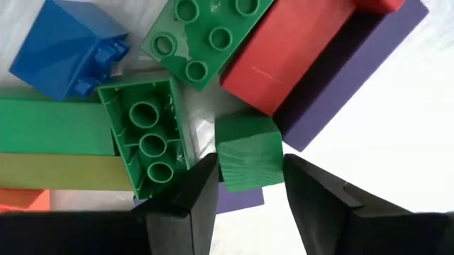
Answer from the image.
Explaining to a person looking back at the camera: is the small green block @ (248, 159) on their left or right relative to the purple bar @ (355, 71)? -> Right.
If a visual-servo error is the red bar @ (284, 53)'s pixel position minus the blue block @ (64, 46)'s, does the x part of that error point left or right? -> Right.
A mislabeled point sits on the purple bar @ (355, 71) although it was supposed to mark the blue block @ (64, 46). Is the mistake an offset to the right or left? -> Right.
